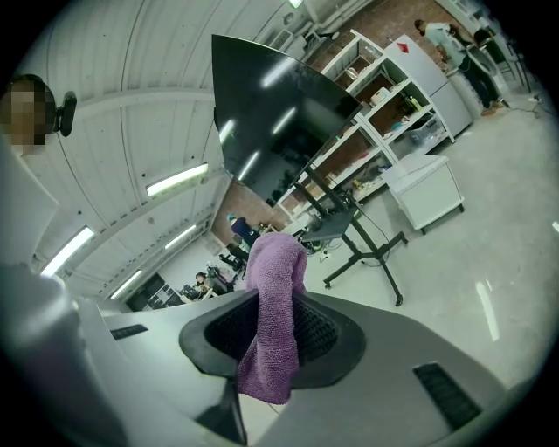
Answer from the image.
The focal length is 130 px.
Operator: Tell me by how much pixel (189, 216) is farther from the camera than the purple cloth at (274, 319). A rough figure will do.
Robot: Just about 4.0 m.
Operator: distance from camera to pixel (396, 251)? A rough figure will do.
Robot: Somewhere near 0.9 m.
Operator: What distance is there between the purple cloth at (274, 319) and pixel (334, 265)? A rough figure will do.
Robot: ~1.6 m
Operator: Give the depth of pixel (387, 175) relative to the camera. A rough figure will do.
Robot: Approximately 1.3 m.
Operator: Using depth, how far is pixel (396, 251) from pixel (387, 175)? A rough figure will do.
Robot: 1.0 m or so.
Operator: How far does pixel (383, 140) lie from the point of view of this shot? A rough figure will do.
Robot: Around 1.3 m.
Operator: Which one is more in the foreground, pixel (210, 132) or pixel (164, 230)?
Robot: Pixel (210, 132) is nearer the lens.
Operator: Estimate the camera's range to pixel (334, 265). A rough figure will do.
Robot: It's about 1.5 m away.
